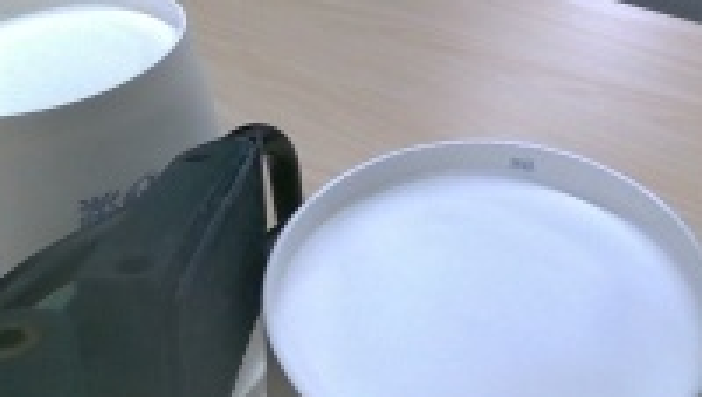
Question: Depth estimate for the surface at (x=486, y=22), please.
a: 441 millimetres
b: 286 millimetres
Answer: a: 441 millimetres

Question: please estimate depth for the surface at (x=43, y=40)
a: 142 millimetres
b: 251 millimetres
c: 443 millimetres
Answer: a: 142 millimetres

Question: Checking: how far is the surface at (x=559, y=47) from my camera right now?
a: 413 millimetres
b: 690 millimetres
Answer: a: 413 millimetres

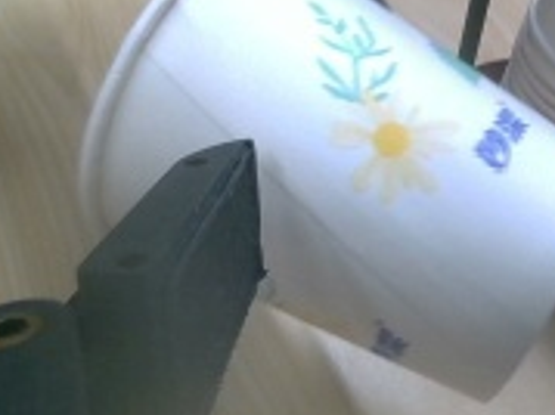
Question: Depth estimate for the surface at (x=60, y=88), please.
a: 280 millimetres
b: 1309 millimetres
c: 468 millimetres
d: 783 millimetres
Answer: a: 280 millimetres

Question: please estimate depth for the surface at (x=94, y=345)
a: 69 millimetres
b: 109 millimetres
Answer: a: 69 millimetres

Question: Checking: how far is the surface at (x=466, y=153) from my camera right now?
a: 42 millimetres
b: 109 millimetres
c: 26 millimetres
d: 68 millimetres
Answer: b: 109 millimetres

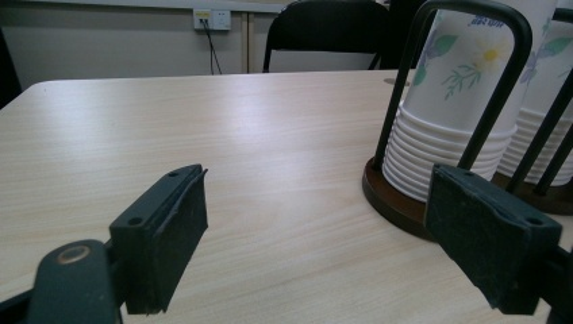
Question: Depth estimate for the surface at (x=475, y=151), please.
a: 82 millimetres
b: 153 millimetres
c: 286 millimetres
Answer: b: 153 millimetres

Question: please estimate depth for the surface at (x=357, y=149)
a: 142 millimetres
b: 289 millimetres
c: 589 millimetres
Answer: b: 289 millimetres

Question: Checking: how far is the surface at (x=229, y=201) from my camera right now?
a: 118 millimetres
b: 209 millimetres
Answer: b: 209 millimetres

